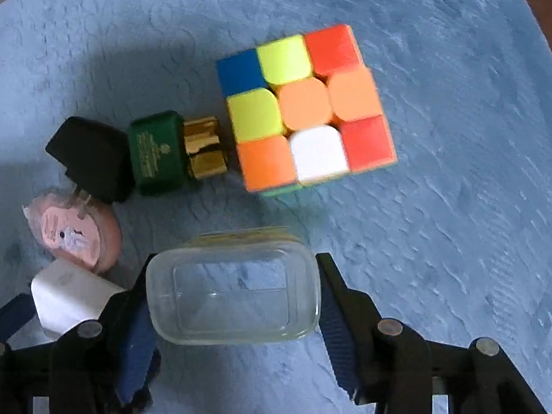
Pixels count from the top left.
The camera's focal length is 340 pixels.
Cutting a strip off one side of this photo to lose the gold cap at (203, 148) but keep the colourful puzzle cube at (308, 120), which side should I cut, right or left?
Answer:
left
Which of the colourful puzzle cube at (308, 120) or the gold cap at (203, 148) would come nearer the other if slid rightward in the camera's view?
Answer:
the gold cap
